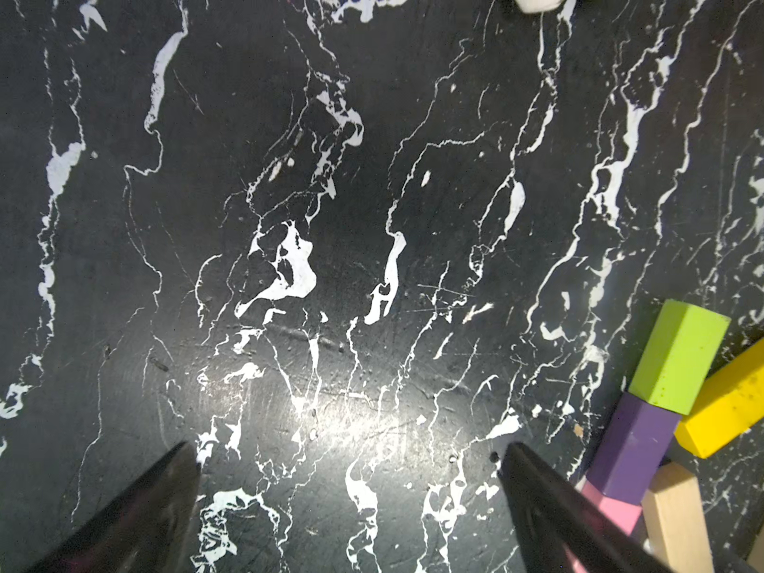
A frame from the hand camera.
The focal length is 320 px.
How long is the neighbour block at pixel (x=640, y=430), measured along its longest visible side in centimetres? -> 6.0 centimetres
